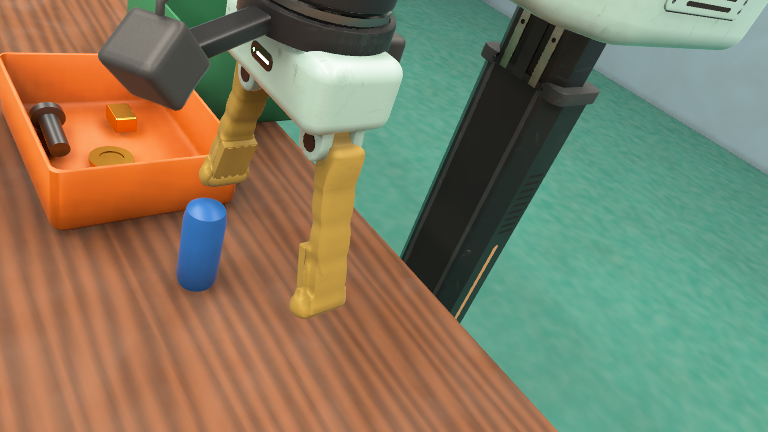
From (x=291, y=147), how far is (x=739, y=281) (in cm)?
229.4

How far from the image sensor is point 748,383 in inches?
67.48

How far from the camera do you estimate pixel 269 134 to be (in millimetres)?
543

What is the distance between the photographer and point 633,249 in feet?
7.081

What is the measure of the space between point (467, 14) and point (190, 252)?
431.4 cm

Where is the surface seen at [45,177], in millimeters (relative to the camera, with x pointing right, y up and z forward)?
(-213, 24, 347)

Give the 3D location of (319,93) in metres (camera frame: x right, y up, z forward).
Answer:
(-0.026, 0.049, 0.220)

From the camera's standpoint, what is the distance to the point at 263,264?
1.313ft

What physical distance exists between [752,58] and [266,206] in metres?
3.878

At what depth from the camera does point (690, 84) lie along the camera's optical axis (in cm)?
366.8

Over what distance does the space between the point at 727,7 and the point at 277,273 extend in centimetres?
38.0

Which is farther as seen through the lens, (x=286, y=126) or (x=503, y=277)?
(x=286, y=126)

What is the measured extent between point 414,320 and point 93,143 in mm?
292

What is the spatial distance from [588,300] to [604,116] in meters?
1.901

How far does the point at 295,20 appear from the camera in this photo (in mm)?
215

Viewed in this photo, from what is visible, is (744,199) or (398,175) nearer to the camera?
(398,175)

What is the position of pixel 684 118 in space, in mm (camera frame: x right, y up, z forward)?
(2035, 660, 3732)

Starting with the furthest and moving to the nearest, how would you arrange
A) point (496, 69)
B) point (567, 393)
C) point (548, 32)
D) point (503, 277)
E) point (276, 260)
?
point (503, 277)
point (567, 393)
point (496, 69)
point (548, 32)
point (276, 260)

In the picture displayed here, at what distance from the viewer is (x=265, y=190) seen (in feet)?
1.542

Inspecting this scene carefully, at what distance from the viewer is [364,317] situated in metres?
0.390

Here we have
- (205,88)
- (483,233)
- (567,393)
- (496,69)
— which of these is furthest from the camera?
(567,393)

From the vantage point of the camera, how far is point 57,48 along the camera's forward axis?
0.547 m

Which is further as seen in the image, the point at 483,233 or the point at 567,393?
the point at 567,393
